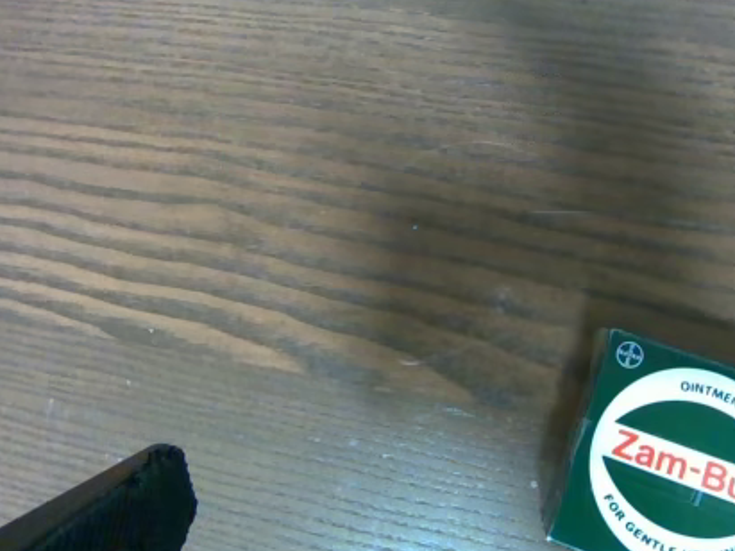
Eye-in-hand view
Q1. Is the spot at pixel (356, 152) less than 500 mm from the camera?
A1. yes

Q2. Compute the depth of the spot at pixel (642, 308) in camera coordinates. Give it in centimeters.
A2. 18.2 cm

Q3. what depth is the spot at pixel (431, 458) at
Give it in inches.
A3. 7.5 in

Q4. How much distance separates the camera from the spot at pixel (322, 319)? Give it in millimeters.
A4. 208 mm

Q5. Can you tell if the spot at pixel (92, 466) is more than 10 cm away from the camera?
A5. yes

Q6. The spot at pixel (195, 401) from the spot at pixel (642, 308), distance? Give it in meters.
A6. 0.157 m

